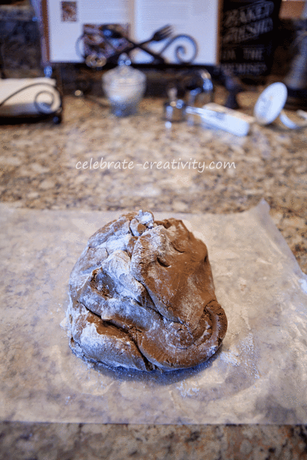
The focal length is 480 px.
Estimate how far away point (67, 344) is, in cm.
51.7
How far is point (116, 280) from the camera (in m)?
0.509
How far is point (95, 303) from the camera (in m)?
0.511
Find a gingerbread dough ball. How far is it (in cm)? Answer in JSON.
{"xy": [145, 297], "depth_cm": 49.5}
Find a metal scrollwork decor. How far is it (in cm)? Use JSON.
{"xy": [120, 43], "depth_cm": 89.6}
